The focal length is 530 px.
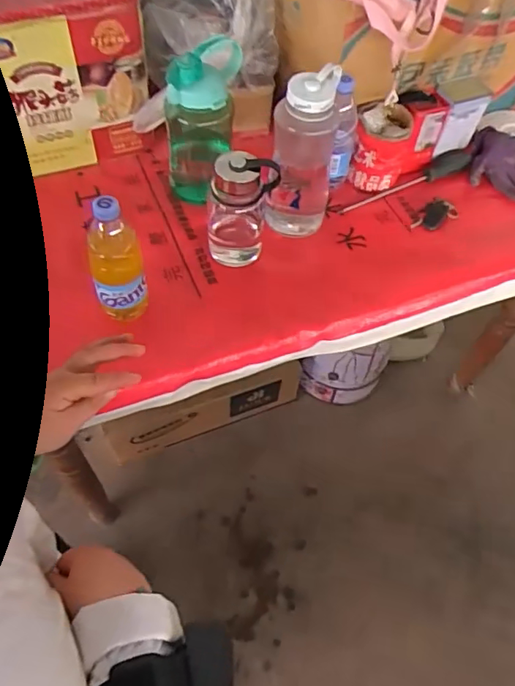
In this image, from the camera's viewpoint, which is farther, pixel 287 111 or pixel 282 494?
pixel 282 494

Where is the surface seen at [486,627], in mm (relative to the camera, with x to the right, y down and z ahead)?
(552, 687, 1292)

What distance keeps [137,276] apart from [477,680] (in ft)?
3.90

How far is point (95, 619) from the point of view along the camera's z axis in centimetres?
39.0

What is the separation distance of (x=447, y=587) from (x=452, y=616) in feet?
0.23

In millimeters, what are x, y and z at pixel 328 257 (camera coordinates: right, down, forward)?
(123, -147, 920)

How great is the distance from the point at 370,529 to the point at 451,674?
368 millimetres

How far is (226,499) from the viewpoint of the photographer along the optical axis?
1.51 metres

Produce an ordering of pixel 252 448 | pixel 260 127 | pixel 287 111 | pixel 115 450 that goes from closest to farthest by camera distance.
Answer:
pixel 287 111, pixel 260 127, pixel 115 450, pixel 252 448

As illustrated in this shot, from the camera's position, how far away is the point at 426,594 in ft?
4.43

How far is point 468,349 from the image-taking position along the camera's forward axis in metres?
1.71

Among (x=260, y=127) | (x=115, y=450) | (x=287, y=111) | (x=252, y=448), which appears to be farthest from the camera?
(x=252, y=448)

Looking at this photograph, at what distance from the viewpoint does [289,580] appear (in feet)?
4.62

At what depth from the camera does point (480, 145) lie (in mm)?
1105

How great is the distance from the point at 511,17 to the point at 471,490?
115.8cm

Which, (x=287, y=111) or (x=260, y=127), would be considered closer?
(x=287, y=111)

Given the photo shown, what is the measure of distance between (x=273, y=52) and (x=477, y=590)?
132.9cm

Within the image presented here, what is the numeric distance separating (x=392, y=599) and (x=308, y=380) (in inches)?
25.03

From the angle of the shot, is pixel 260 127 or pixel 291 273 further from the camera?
pixel 260 127

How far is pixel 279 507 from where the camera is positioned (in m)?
1.50

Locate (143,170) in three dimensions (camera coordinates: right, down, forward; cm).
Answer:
(-21.9, -33.3, 102.9)

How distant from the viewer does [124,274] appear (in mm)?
718

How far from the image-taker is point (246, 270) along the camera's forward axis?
0.89 metres
